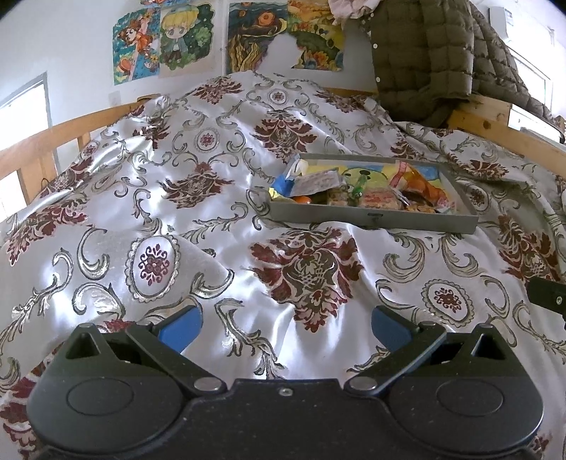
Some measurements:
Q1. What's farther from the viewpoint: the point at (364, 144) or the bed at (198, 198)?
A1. the point at (364, 144)

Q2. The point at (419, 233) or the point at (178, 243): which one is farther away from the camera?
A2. the point at (419, 233)

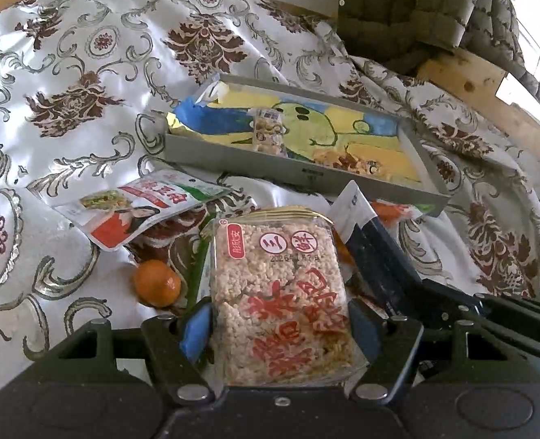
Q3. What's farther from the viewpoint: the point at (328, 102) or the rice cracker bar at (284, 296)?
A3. the point at (328, 102)

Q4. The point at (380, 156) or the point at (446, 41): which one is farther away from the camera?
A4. the point at (446, 41)

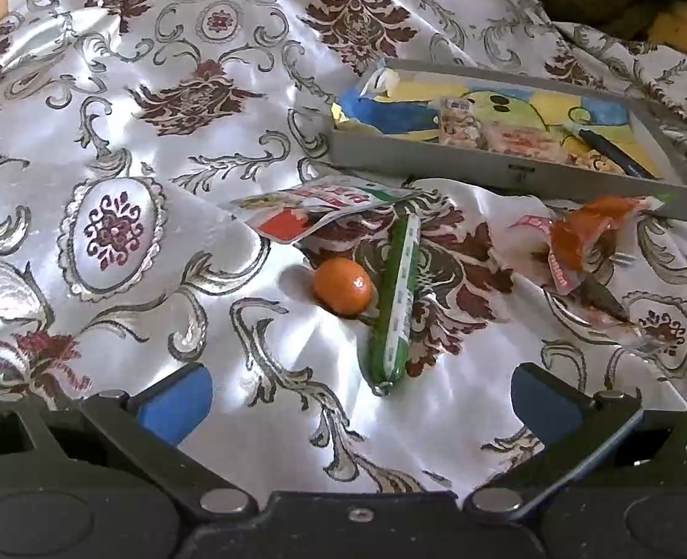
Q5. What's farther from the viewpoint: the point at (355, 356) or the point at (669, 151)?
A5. the point at (669, 151)

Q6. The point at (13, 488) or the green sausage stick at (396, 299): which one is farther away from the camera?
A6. the green sausage stick at (396, 299)

